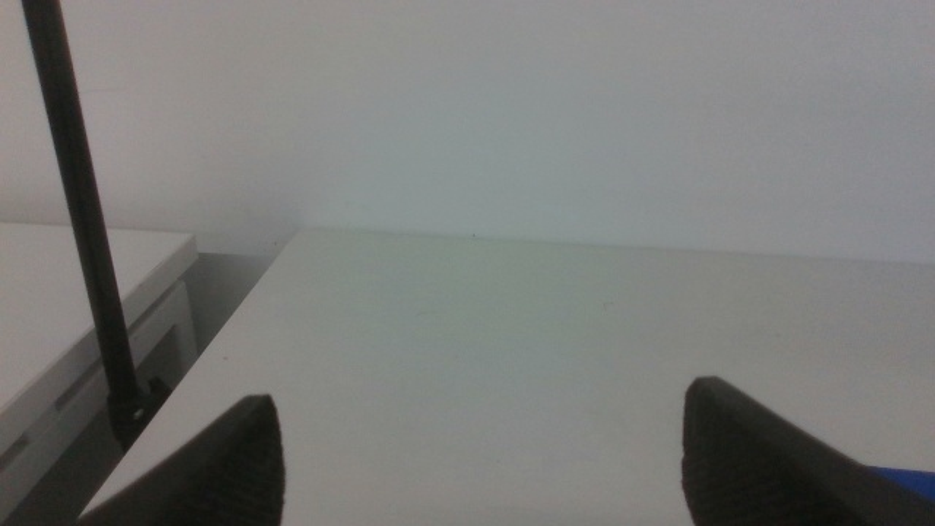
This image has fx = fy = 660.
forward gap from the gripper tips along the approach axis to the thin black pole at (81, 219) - 32.4cm
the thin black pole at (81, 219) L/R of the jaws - left
